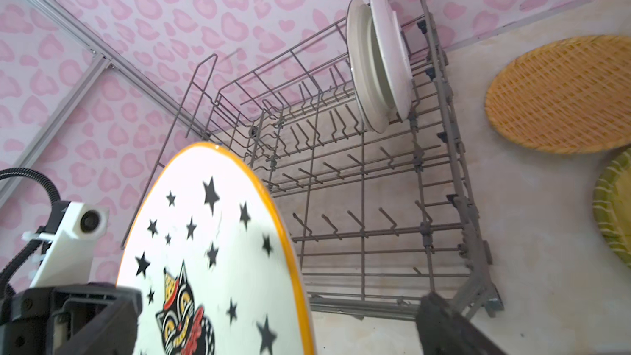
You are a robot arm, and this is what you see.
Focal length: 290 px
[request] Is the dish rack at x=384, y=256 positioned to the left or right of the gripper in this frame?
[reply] Right
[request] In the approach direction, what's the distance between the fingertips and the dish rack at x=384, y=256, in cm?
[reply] 25.1 cm
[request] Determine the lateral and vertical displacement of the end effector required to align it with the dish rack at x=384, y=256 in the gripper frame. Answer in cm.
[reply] 17.0 cm to the right, 23.9 cm down
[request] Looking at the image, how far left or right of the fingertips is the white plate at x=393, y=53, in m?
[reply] 0.163 m to the right
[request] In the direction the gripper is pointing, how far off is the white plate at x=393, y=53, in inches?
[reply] 12.9 in
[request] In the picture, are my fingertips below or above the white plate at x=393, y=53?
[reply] Below
